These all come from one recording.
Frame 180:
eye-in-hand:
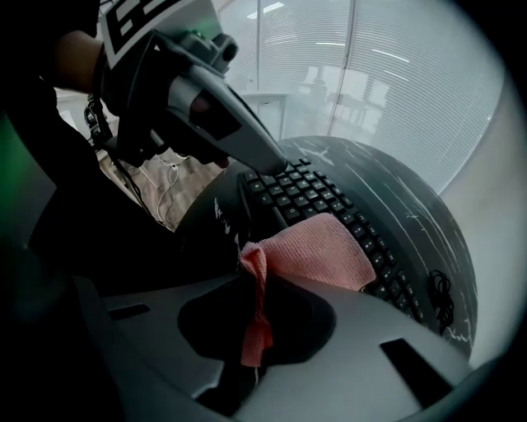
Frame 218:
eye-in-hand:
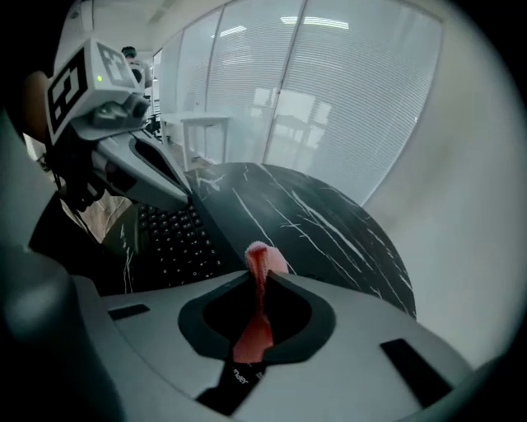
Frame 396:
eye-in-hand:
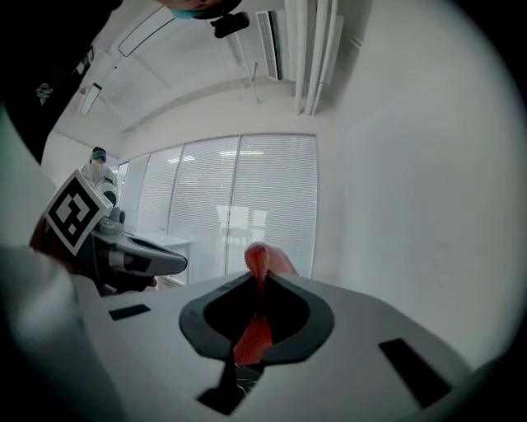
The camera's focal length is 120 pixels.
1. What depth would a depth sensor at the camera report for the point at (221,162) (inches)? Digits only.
68.4
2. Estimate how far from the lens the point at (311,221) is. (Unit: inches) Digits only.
56.3
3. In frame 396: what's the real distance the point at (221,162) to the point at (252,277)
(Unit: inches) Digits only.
75.1
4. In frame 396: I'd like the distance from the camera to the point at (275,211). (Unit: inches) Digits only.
59.8
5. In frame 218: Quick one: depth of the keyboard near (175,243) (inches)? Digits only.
6.6
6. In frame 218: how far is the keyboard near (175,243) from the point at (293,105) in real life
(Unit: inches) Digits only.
48.8
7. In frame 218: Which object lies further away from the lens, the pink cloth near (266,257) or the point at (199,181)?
point at (199,181)
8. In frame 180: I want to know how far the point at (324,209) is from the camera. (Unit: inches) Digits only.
5.4
